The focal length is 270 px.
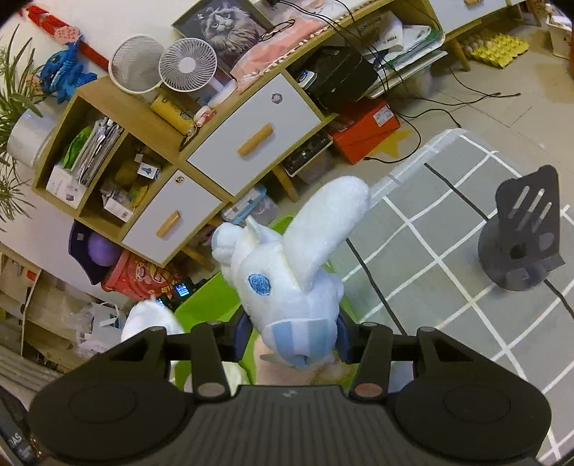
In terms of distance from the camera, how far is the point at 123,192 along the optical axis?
805mm

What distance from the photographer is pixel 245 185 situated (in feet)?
2.73

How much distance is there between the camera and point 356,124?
76.6 cm

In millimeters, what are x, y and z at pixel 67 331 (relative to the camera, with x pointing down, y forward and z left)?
(485, 1110, 1301)

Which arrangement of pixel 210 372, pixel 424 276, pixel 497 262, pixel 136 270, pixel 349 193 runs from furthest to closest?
pixel 136 270, pixel 424 276, pixel 497 262, pixel 349 193, pixel 210 372

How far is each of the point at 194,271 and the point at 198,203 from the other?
466mm

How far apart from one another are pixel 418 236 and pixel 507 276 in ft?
0.36

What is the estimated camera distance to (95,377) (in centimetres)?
5.0

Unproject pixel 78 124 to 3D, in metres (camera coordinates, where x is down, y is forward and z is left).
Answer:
(-0.403, 0.592, 0.683)

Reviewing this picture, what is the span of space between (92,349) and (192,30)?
163.3 cm

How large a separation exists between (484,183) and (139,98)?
38.83 inches

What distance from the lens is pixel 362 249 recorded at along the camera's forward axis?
1.020 ft

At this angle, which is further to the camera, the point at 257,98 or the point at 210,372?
the point at 257,98

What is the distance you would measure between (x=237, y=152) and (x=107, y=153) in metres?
0.40

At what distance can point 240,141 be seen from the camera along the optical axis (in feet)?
2.37

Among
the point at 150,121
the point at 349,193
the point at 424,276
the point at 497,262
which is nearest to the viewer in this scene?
the point at 349,193

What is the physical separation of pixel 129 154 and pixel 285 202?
2.108ft

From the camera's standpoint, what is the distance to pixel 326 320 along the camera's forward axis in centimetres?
10.9

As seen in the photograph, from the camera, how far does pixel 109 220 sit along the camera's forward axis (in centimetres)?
83.2

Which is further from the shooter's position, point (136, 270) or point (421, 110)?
point (136, 270)

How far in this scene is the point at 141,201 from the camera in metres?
0.80

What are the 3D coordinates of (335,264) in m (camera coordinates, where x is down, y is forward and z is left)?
(0.019, 0.328, -0.057)

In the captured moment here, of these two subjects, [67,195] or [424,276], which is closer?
[424,276]
